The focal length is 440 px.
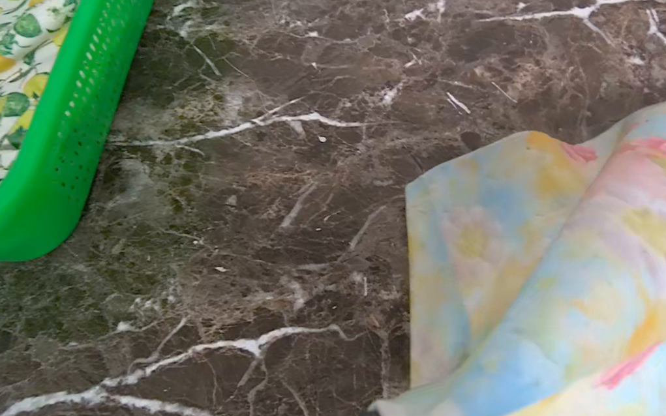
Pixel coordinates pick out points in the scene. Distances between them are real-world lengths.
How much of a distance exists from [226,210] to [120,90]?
134 millimetres

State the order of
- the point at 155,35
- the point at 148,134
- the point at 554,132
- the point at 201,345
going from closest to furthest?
the point at 201,345 → the point at 554,132 → the point at 148,134 → the point at 155,35

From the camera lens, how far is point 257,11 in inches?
16.41

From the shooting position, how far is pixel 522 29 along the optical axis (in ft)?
1.259

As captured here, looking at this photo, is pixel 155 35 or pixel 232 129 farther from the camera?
pixel 155 35

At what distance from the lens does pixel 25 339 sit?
12.65 inches

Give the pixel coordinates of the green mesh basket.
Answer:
(90,69)

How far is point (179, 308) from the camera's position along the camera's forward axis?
31.9 cm

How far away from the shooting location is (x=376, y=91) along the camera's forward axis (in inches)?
14.61

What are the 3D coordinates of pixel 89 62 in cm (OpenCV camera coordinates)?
(-16.3, -9.4, 32.0)

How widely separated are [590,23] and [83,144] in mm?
433

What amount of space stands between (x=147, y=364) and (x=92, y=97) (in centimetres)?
17.7

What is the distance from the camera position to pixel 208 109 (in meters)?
0.380

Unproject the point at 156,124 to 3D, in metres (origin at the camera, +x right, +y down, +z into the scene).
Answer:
(-0.141, -0.064, 0.378)

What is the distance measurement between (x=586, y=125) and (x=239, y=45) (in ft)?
1.015

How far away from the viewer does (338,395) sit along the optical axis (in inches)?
11.29

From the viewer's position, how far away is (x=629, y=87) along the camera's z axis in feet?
1.148

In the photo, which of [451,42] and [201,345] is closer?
[201,345]
